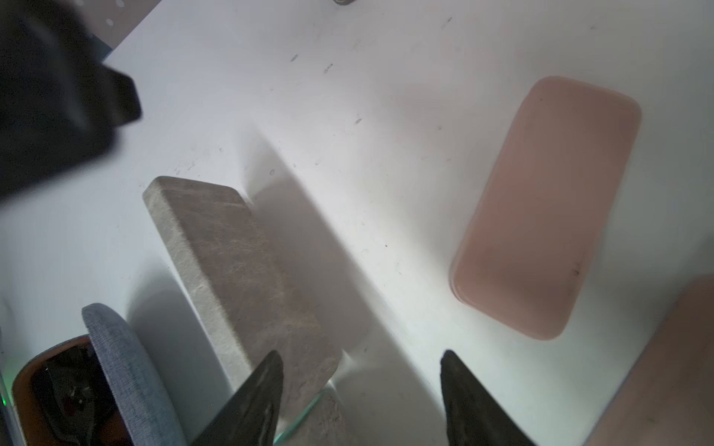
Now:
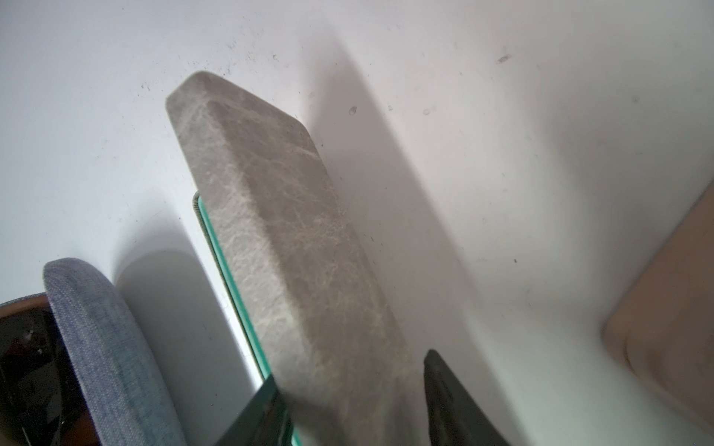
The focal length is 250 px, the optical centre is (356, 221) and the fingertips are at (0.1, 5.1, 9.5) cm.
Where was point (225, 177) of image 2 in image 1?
[170, 224]
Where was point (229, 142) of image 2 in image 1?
[172, 207]
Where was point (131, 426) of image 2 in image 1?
[138, 400]
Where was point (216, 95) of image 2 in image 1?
[166, 186]
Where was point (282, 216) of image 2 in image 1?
[203, 239]
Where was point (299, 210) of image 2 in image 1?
[217, 236]
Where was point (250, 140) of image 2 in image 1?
[185, 204]
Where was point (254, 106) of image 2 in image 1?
[192, 186]
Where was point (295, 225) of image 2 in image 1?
[212, 243]
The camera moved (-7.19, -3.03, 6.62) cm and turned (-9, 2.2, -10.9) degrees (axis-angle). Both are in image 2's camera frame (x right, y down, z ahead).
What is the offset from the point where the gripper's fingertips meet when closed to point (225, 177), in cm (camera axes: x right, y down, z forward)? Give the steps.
In image 1: (170, 224)
Lens distortion: small
With the camera's turn undone = (170, 224) rotated by (9, -2.2, 10.9) degrees = (157, 146)
Parallax in x = 157 - 225 = -68 px
Pixels from centre = 157 - 356 = -199 px
Depth = (focal length * move right - pixels from centre * move ahead) / parallax = (250 * (-7.19) - (-199) * 6.62) / (-68) = (-1797.5 - (-1317.38)) / (-68) = -480.12 / (-68) = 7.1 cm
Right of the camera = (x - centre x) * depth / focal length = (225 - 356) * 7.1 / 250 = -3.7 cm
Down from the camera = (y - centre y) * depth / focal length = (177 - 221) * 7.1 / 250 = -1.2 cm
Offset = (right, down, depth) - fingertips = (-3.7, -1.2, 7.1) - (0.1, 5.1, 9.5) = (-3.8, -6.3, -2.4) cm
Would closing now pinch that exact spot? no
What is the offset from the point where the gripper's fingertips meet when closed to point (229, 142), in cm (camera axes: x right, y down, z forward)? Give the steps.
In image 1: (172, 207)
Lens distortion: small
With the camera's turn undone = (172, 207) rotated by (9, -2.2, 10.9) degrees = (161, 128)
Parallax in x = 161 - 229 = -68 px
Pixels from centre = 161 - 356 = -195 px
Depth = (focal length * move right - pixels from centre * move ahead) / parallax = (250 * (-7.19) - (-195) * 6.62) / (-68) = (-1797.5 - (-1290.9)) / (-68) = -506.6 / (-68) = 7.5 cm
Right of the camera ≈ -3.8 cm
Down from the camera ≈ -2.2 cm
Offset = (right, down, depth) - fingertips = (-3.8, -2.2, 7.5) - (0.1, 5.1, 9.5) = (-3.9, -7.3, -2.0) cm
Would closing now pinch that exact spot? no
